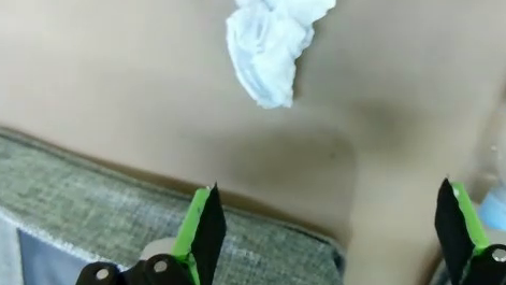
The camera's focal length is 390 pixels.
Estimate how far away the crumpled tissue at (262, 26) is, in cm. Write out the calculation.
True size ~ 4.0 cm
Endpoints: (231, 13), (308, 46)
Size in pixels = sqrt((308 - 231)**2 + (46 - 13)**2) = 84 px
Depth = focal length * true size / size in pixels = 390 * 4.0 / 84 = 18.6 cm
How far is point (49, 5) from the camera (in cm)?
21.3
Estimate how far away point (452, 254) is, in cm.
11.2
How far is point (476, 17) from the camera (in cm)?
20.4
